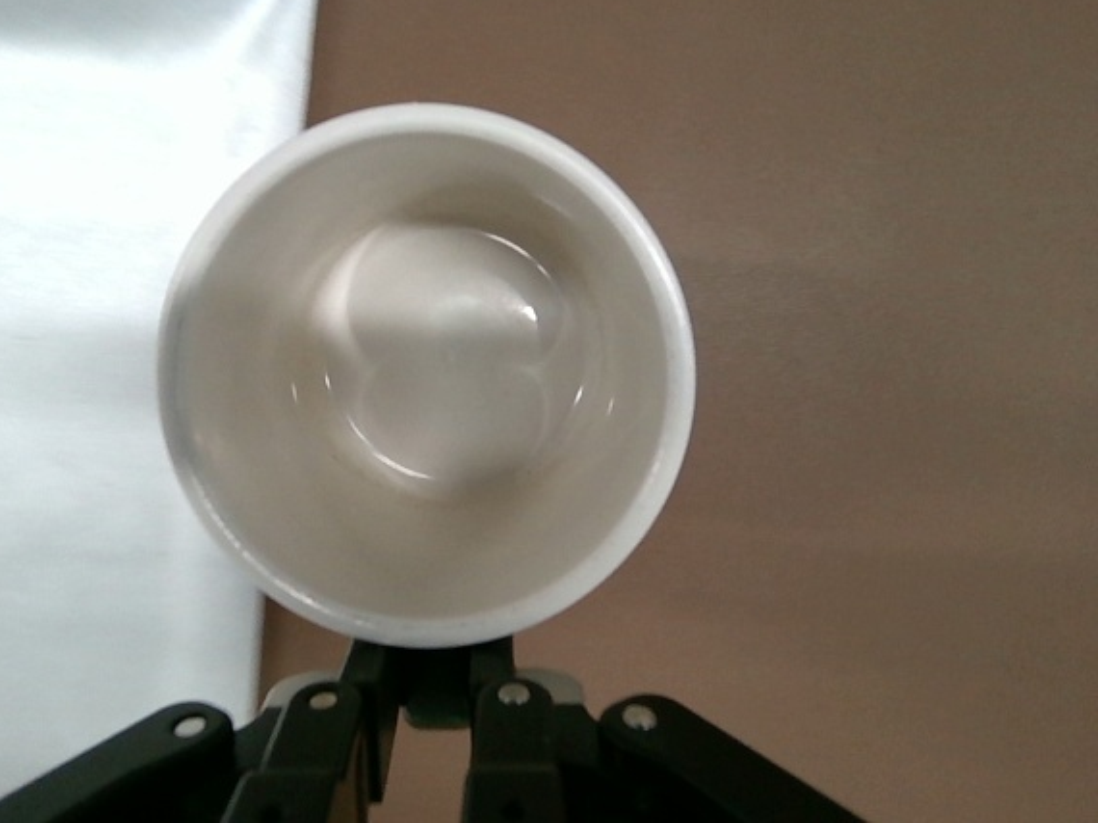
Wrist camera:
A grasp on the white mug @ [428, 359] requires a jaw opening of about 10 centimetres.
The white mug @ [428, 359] lies at roughly 21 centimetres from the camera.
